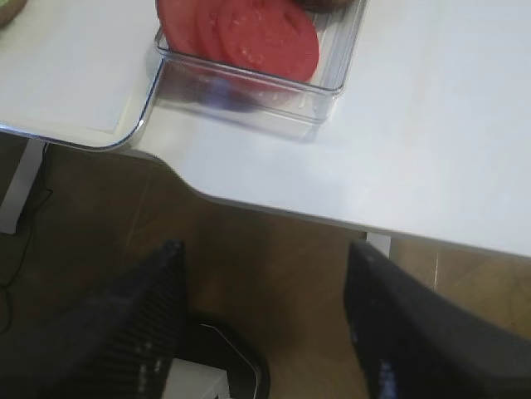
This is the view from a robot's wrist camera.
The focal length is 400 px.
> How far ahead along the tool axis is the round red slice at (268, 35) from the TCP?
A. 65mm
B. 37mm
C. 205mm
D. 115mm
C. 205mm
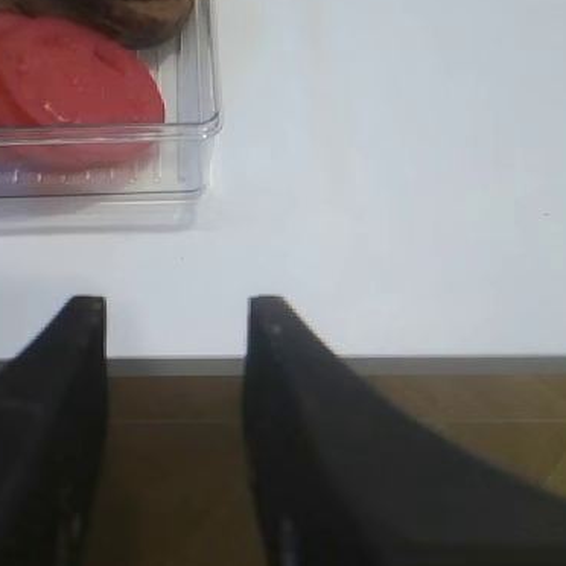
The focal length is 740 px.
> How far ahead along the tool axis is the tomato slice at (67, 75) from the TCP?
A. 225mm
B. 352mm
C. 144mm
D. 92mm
A. 225mm
